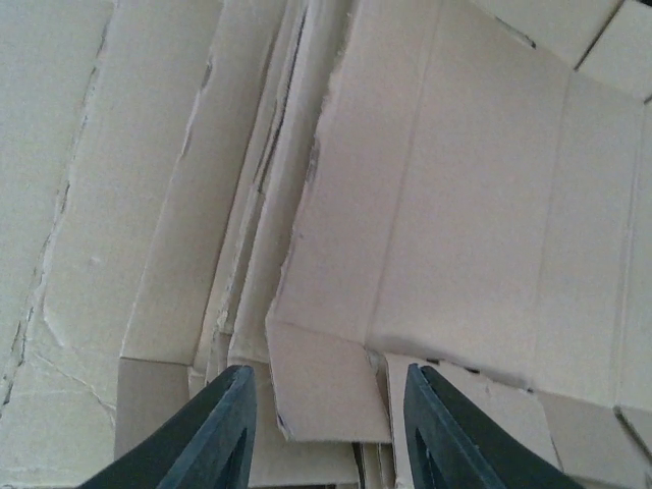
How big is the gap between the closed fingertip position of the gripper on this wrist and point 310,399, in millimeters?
31

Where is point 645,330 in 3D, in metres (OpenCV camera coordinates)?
(0.164, 0.044, 0.201)

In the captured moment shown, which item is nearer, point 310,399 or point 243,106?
point 310,399

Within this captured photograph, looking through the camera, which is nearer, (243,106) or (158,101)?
(243,106)

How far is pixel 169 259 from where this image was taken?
0.161 metres

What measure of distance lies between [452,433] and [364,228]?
111 mm

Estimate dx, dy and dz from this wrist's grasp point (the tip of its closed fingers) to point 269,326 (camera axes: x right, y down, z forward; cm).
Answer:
(-2.0, -0.7, 3.9)

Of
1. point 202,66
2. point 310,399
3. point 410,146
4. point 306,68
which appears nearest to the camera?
point 310,399

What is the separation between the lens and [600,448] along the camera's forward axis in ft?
0.565

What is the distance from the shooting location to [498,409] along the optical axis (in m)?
0.163

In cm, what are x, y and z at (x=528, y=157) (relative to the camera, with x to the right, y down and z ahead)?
(10.9, -4.7, 21.2)

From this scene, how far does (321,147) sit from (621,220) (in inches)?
6.91

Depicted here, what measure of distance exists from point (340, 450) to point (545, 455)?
91 mm

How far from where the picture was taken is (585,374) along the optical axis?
0.190 metres

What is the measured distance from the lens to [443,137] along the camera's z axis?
0.645ft

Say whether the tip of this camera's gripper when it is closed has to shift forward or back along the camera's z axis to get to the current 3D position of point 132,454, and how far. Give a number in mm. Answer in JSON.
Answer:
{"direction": "back", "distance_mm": 40}

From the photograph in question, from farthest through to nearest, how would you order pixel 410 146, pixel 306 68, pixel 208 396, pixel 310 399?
pixel 410 146, pixel 306 68, pixel 310 399, pixel 208 396

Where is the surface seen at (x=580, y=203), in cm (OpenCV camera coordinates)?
(13.9, -2.2, 21.4)

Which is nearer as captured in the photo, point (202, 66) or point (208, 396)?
point (208, 396)

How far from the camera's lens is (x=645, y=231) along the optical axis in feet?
0.707

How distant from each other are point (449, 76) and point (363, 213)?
9.5 cm

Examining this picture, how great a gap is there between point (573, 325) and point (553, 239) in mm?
44

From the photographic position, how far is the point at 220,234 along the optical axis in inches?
6.69

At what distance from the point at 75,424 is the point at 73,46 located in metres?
0.190

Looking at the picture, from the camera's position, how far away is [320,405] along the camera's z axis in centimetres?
12.2

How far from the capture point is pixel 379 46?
18.5 centimetres

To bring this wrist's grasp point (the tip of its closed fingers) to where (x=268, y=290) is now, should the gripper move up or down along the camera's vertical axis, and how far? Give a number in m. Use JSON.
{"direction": "up", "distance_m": 0.018}
